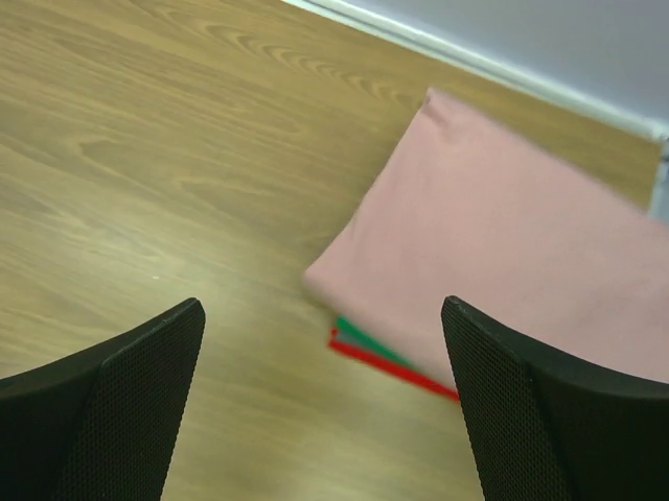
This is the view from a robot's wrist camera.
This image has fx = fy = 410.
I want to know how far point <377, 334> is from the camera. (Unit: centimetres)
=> About 30.5 centimetres from the camera.
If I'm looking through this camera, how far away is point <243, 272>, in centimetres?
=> 38.0 centimetres.
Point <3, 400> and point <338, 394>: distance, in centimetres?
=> Around 32.0 centimetres.
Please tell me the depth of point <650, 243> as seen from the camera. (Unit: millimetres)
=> About 322 millimetres from the camera.
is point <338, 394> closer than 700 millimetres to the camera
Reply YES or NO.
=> YES
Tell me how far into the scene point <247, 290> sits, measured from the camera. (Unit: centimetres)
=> I'd say 37.7 centimetres.
